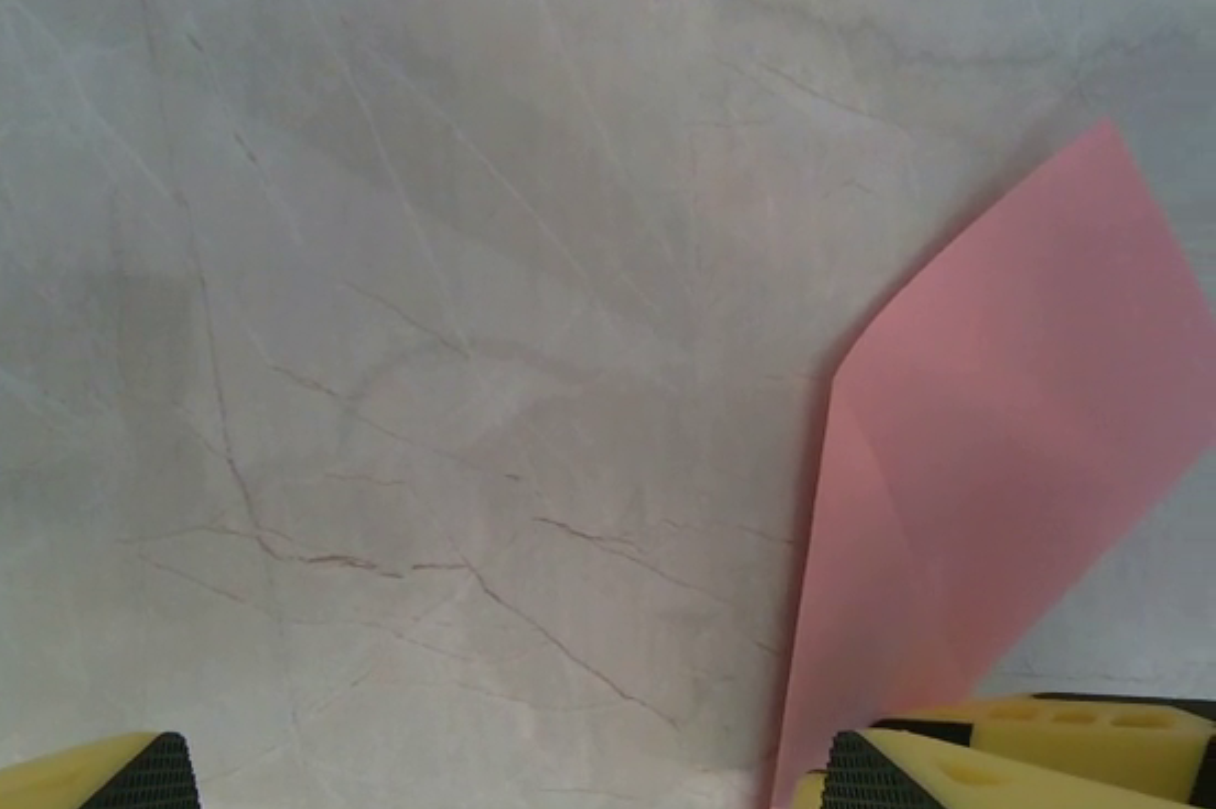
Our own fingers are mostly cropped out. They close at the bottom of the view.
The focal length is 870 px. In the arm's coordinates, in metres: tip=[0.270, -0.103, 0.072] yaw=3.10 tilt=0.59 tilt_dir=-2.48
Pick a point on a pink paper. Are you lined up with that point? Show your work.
Pink paper: pixel (1027, 396)
Going straight down, the gripper lands at: (348, 636)
Gap right in the image ≈ 0.172 m
Gap up in the image ≈ 0.036 m
Image right, in the arm's axes = (cos(yaw), sin(yaw)) = (cos(3.10), sin(3.10)) = (-0.999, 0.042)
Image up, in the arm's axes = (-sin(yaw), cos(yaw)) = (-0.042, -0.999)
Move = gap right · image right + gap up · image up = 0.172 · (-0.999, 0.042) + 0.036 · (-0.042, -0.999) = (-0.173, -0.029) m
Goal = tip + move = (0.270, -0.103) + (-0.173, -0.029) = (0.097, -0.132) m
Length of the move = √((-0.173)² + (-0.029)²) = 0.175 m
Lined up (within 0.02 m)? 0.175 ≥ 0.02, so no
